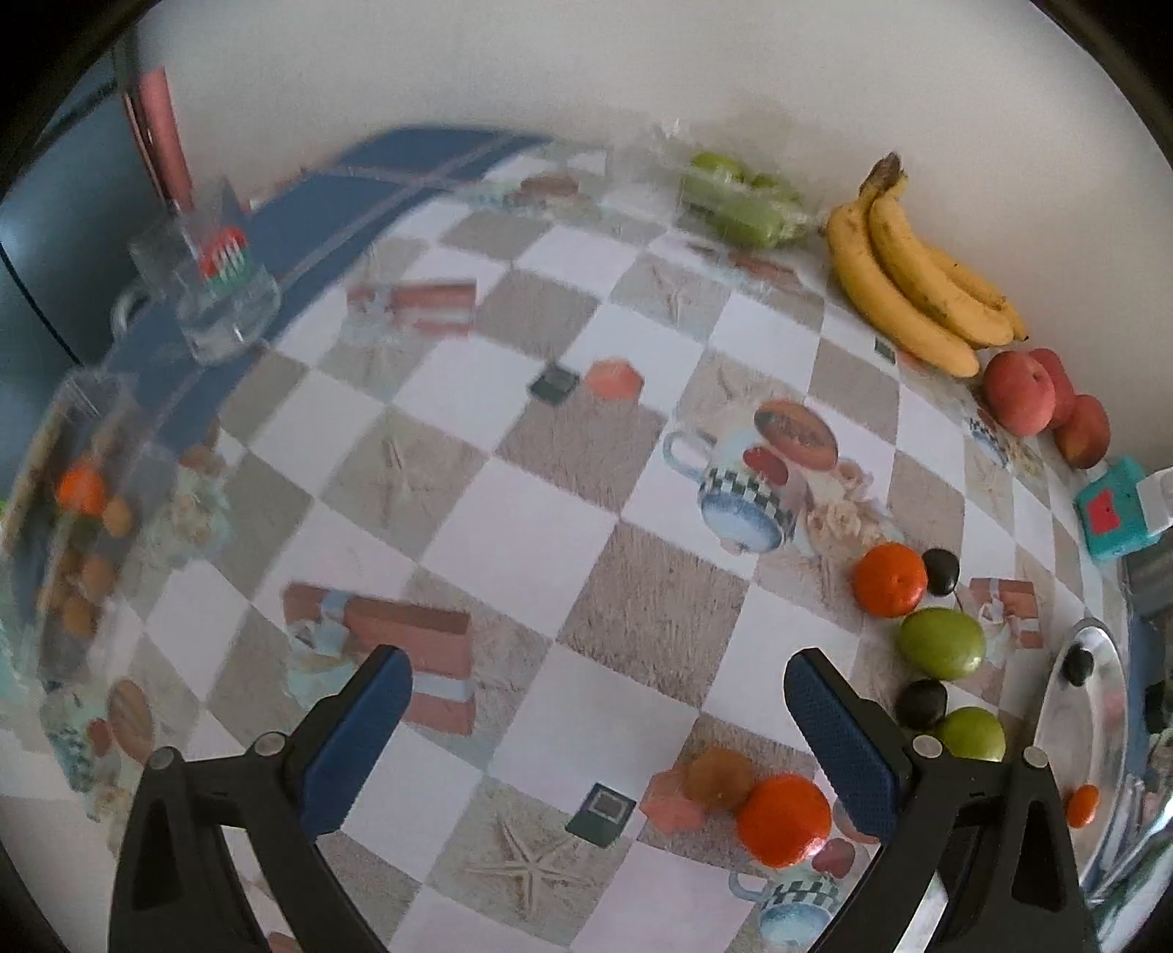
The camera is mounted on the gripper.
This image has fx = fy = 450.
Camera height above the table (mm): 183
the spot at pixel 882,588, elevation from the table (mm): 21
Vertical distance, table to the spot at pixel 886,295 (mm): 29
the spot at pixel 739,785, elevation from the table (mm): 20
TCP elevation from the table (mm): 49
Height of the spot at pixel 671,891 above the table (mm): 0
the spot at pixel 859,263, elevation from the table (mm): 36
